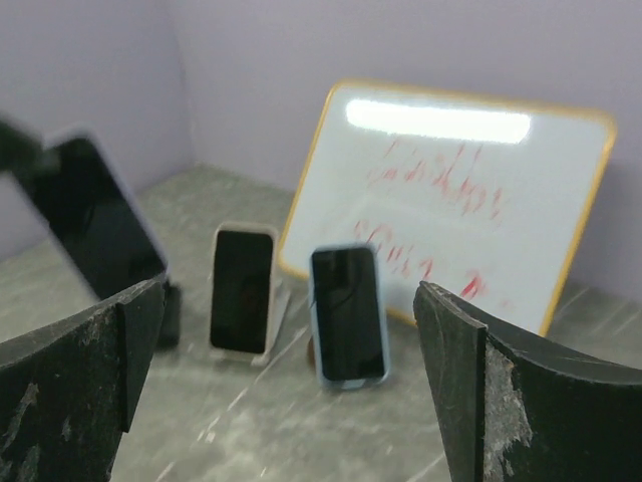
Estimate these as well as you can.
Would a person facing the camera need to reach to their left to get the whiteboard at (451, 176)?
yes

Hand placement for shoving the phone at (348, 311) away from the gripper: left or right side of it, from the camera's view?
left

